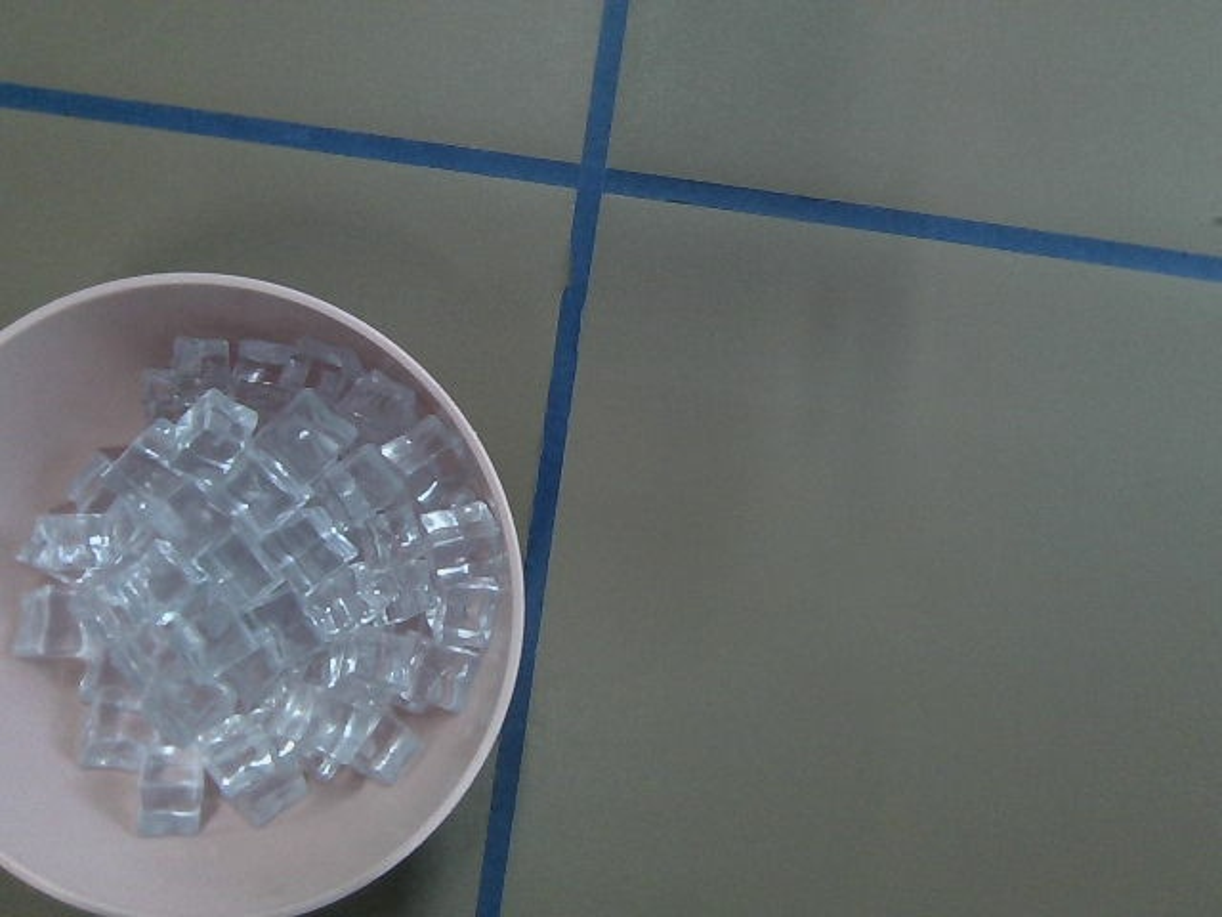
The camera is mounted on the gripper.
For a 4 centimetres opening, is the ice at 172,774 narrow enough? Yes.
For this image, determine the depth of the bowl at 73,358. Use a full sentence. The distance between the lens and the bowl at 73,358 is 29.1 centimetres.
